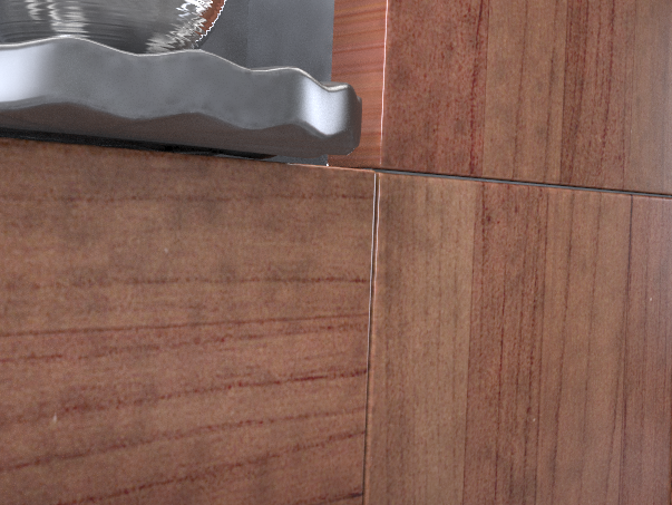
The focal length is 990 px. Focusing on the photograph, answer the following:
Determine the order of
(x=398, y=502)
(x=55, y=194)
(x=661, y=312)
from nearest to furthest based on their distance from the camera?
(x=55, y=194), (x=398, y=502), (x=661, y=312)

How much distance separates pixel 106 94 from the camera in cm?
28

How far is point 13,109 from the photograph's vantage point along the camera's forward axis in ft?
0.92

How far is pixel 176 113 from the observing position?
11.5 inches

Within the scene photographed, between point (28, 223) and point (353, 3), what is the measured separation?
223mm

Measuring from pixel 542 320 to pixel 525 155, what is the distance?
10 cm

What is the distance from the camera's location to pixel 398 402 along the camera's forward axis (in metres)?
0.52

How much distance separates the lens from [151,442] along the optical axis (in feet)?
1.37

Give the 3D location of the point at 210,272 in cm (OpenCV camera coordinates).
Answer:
(-5, 1, 43)

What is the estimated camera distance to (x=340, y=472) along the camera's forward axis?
19.4 inches

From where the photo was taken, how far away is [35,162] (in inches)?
14.7

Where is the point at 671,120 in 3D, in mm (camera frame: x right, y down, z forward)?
(239, -94, 696)

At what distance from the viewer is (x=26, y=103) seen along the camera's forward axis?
280 mm

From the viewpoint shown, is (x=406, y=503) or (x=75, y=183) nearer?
(x=75, y=183)

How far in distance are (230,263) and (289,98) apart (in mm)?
136

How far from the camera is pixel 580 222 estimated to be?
624 millimetres

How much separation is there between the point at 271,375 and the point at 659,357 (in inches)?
14.0

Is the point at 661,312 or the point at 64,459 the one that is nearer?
the point at 64,459

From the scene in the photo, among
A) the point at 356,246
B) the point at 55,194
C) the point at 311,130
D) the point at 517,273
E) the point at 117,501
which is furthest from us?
the point at 517,273

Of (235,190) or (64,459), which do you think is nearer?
(64,459)

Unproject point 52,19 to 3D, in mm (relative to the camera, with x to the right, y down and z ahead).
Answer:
(-97, -80, 338)

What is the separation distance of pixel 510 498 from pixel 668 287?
214 millimetres

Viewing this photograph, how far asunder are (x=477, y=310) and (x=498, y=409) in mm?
63
